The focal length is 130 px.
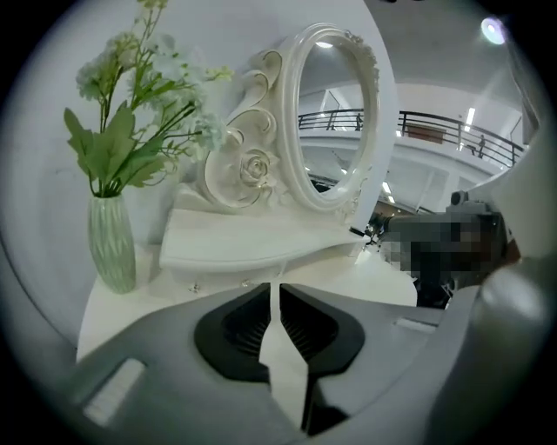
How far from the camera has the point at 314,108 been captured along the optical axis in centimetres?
358.1

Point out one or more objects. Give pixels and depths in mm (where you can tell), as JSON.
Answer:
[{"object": "mirror", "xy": [335, 114]}, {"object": "drawer", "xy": [219, 276], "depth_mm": 140}]

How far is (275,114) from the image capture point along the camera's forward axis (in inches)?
8.10

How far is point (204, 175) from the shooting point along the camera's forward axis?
186mm

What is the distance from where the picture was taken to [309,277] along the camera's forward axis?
30.4cm

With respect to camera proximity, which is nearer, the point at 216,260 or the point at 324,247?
the point at 216,260

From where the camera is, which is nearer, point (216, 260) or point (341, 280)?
point (216, 260)

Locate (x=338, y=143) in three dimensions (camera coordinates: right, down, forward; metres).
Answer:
(1.700, -2.180, 3.194)

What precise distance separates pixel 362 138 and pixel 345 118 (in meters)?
4.07

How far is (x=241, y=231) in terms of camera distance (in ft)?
0.67

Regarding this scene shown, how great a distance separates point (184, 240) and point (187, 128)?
0.12 m

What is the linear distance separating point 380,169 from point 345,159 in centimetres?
381.3

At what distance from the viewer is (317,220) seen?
43.0 cm

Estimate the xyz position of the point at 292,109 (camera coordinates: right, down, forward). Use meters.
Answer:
(0.030, -0.218, 0.210)

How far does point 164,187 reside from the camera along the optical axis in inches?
6.36

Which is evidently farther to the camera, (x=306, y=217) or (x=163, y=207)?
(x=306, y=217)

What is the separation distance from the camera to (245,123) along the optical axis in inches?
7.51

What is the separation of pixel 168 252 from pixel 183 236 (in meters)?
0.03
